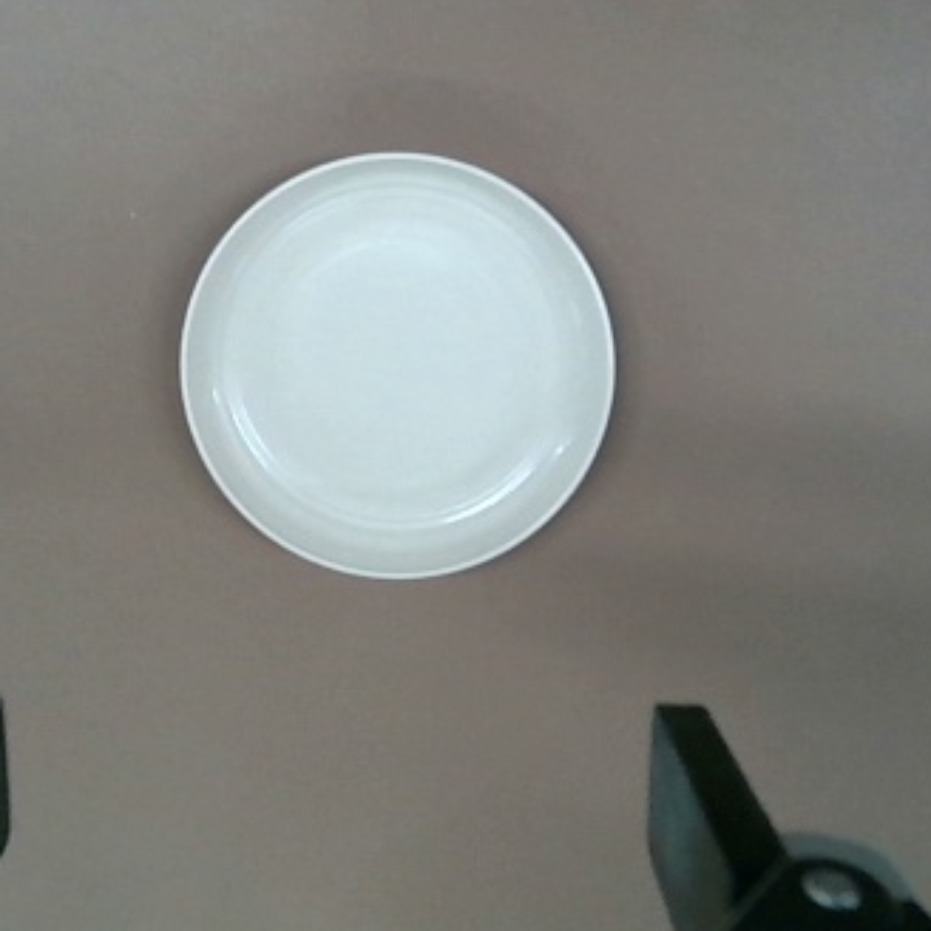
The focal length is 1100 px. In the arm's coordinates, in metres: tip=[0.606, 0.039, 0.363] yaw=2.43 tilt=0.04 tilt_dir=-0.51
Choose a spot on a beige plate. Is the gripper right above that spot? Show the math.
Beige plate: pixel (398, 364)
Going straight down, the gripper lands at: (413, 360)
Offset right in the picture ≈ -0.007 m
Offset up in the picture ≈ -0.002 m
Picture right, in the arm's axes = (cos(yaw), sin(yaw)) = (cos(2.43), sin(2.43)) = (-0.757, 0.653)
Picture up, in the arm's axes = (-sin(yaw), cos(yaw)) = (-0.653, -0.757)
Move = offset right · picture right + offset up · picture up = -0.007 · (-0.757, 0.653) + (-0.002) · (-0.653, -0.757) = (0.007, -0.003) m
New position = tip + move = (0.606, 0.039) + (0.007, -0.003) = (0.613, 0.036) m
Length of the move = √(0.007² + (-0.003)²) = 0.008 m
Lined up (within 0.02 m)? 0.008 < 0.02, so yes
